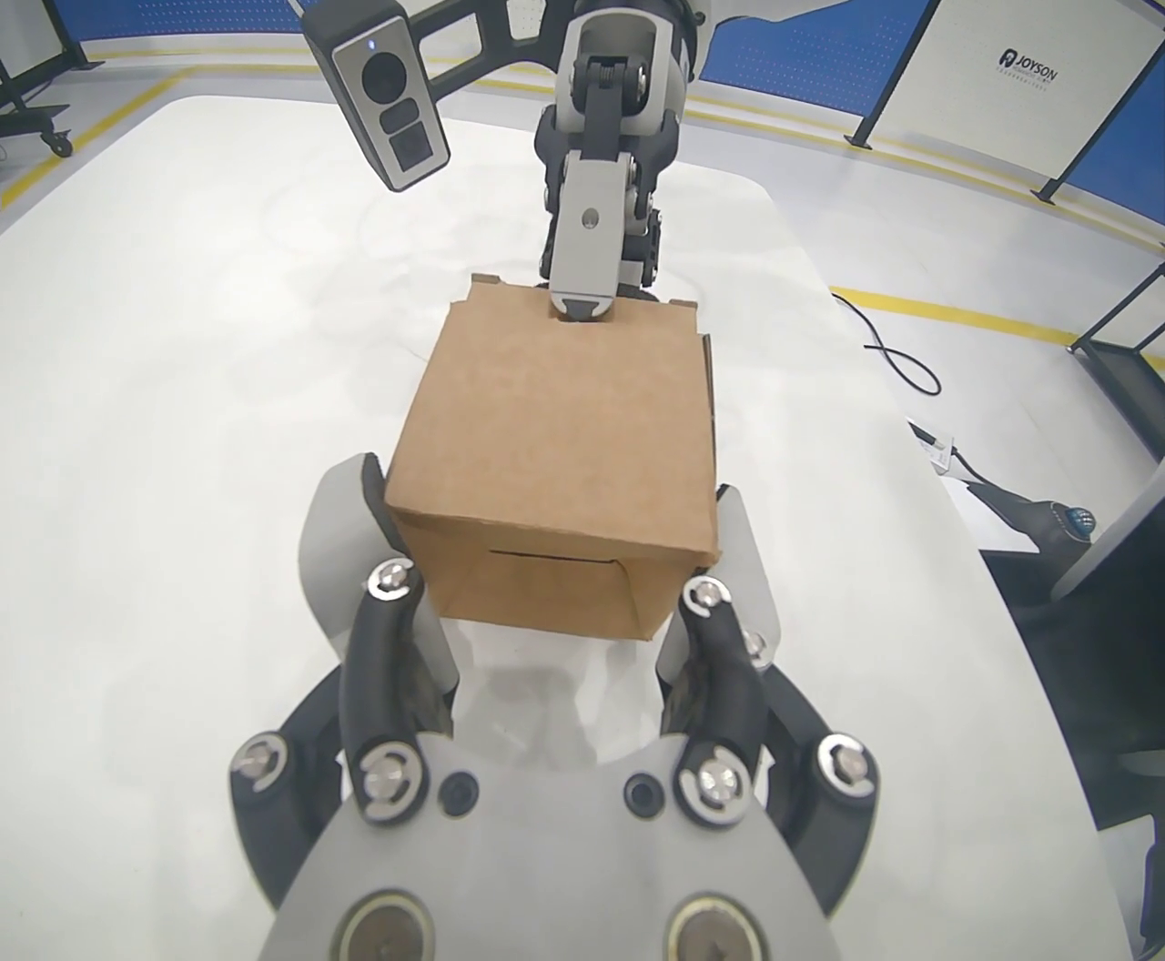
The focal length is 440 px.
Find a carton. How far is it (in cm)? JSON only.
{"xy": [564, 439], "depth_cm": 10.8}
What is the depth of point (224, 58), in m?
2.046
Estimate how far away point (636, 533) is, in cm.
9.5
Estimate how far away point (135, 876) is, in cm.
10.8
